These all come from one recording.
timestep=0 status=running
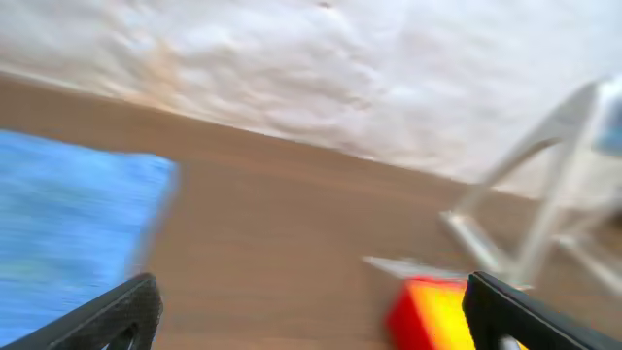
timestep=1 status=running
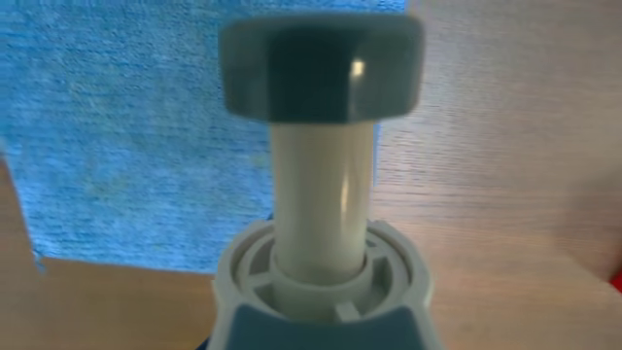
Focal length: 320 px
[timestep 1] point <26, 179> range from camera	25.3 centimetres
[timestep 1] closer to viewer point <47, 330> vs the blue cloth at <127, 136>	the blue cloth at <127, 136>
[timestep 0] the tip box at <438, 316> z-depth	27.4 centimetres
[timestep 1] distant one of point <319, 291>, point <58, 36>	point <58, 36>
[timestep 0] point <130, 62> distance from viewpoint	52.7 centimetres
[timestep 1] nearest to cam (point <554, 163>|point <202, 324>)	point <554, 163>
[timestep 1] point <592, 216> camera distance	26.7 centimetres
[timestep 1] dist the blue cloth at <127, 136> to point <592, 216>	38.8 centimetres
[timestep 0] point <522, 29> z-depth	61.0 centimetres
